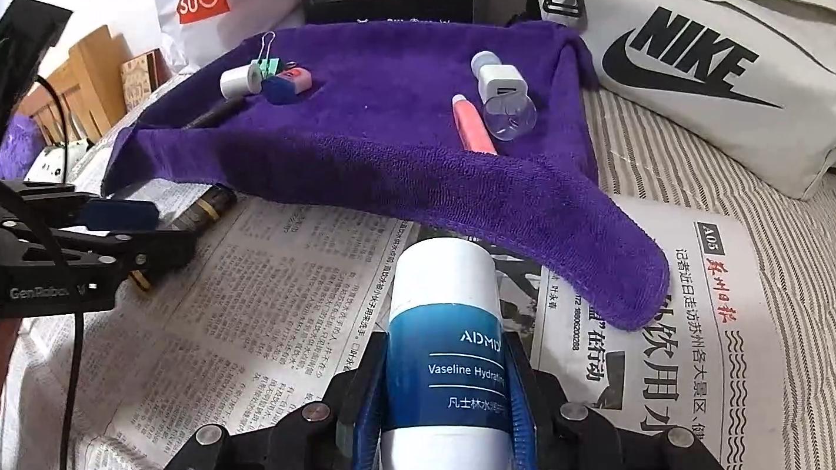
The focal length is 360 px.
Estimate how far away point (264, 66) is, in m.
0.277
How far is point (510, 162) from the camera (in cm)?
13.5
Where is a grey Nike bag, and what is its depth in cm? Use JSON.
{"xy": [697, 25], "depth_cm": 16.8}
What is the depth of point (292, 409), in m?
0.111
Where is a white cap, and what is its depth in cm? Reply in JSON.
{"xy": [445, 269], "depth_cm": 10.8}
